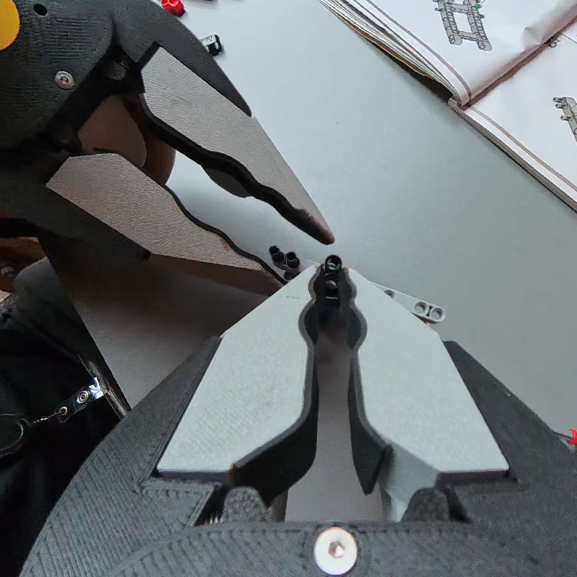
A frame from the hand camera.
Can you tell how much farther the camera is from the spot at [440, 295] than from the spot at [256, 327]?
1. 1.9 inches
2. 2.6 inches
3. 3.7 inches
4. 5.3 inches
3
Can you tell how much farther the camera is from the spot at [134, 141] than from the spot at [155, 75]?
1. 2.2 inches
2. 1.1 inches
2
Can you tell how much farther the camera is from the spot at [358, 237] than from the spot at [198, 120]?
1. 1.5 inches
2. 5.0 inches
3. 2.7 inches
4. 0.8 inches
3
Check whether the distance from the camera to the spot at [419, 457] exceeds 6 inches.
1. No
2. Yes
1
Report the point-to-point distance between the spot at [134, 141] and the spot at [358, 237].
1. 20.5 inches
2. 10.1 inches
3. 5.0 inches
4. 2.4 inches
3
